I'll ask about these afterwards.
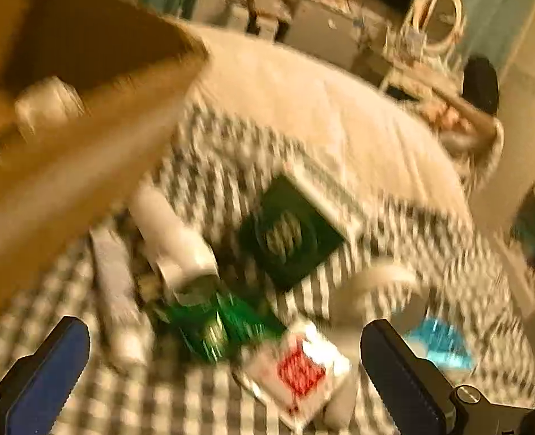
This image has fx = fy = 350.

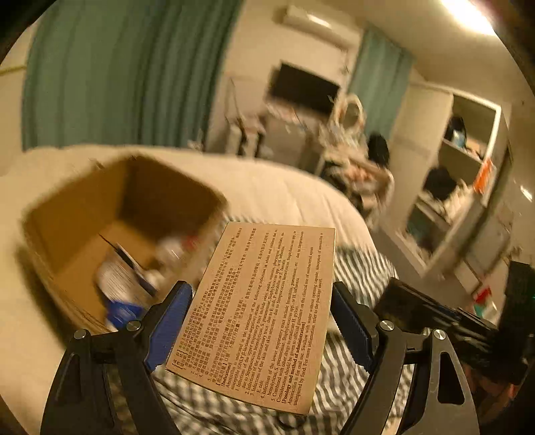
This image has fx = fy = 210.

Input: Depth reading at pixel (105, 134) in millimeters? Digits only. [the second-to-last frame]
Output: 164
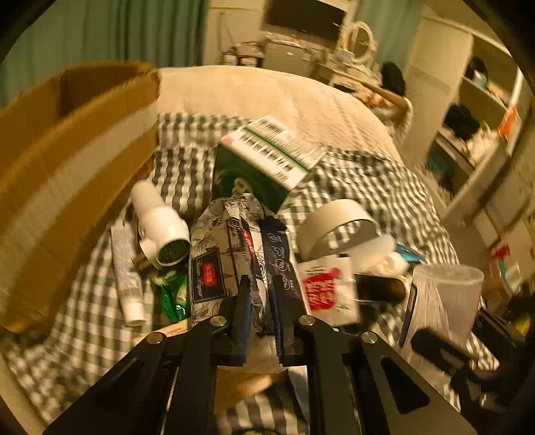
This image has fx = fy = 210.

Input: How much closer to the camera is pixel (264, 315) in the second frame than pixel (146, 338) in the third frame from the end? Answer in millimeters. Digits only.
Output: 113
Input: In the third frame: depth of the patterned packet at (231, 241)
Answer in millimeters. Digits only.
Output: 134
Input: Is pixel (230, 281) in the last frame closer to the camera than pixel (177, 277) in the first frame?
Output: yes
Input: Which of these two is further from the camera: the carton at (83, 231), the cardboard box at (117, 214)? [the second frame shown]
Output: cardboard box
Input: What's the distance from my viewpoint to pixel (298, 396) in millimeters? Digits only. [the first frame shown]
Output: 213
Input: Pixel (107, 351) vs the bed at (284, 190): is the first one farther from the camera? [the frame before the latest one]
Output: no
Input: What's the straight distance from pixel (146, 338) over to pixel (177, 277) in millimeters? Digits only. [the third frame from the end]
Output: 48
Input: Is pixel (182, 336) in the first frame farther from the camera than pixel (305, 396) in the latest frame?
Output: yes
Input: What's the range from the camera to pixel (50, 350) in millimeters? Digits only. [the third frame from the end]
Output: 73
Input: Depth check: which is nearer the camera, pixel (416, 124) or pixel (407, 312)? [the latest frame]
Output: pixel (407, 312)
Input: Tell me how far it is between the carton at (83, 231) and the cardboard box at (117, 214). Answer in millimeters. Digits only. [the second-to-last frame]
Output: 98
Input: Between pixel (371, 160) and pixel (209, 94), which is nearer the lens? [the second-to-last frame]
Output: pixel (209, 94)
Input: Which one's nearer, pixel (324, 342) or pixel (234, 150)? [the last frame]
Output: pixel (324, 342)
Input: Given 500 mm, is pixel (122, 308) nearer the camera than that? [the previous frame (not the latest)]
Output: yes
